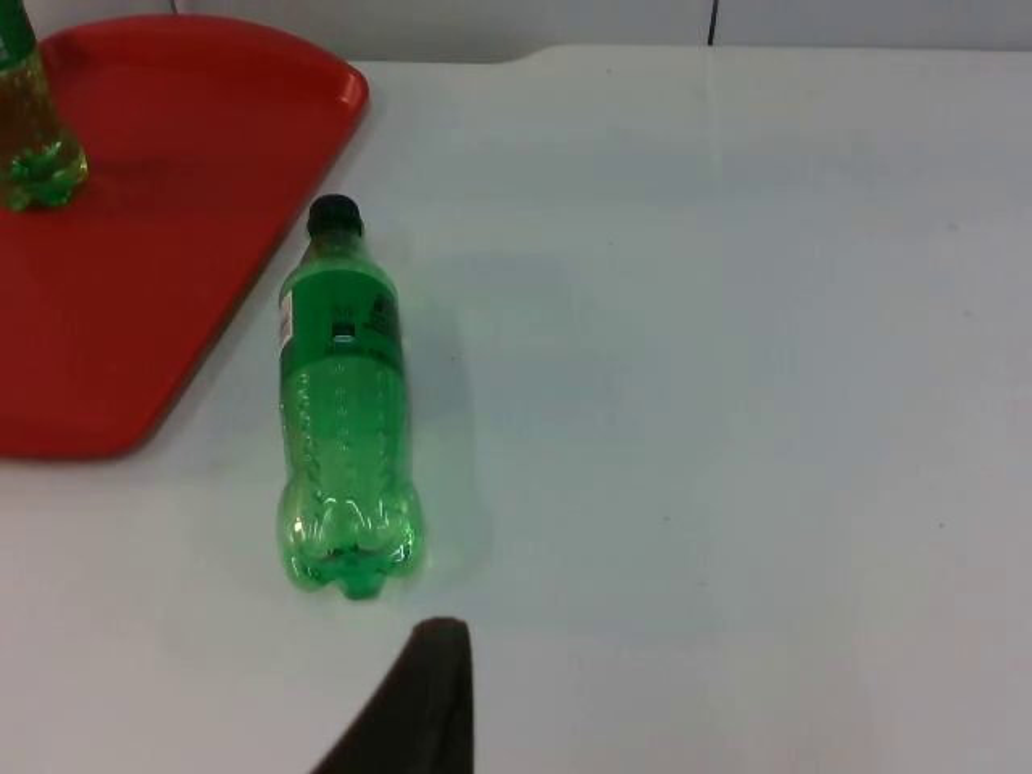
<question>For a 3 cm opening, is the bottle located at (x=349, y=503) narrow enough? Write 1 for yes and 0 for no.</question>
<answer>0</answer>
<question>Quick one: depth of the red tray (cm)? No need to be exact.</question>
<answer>roughly 67 cm</answer>
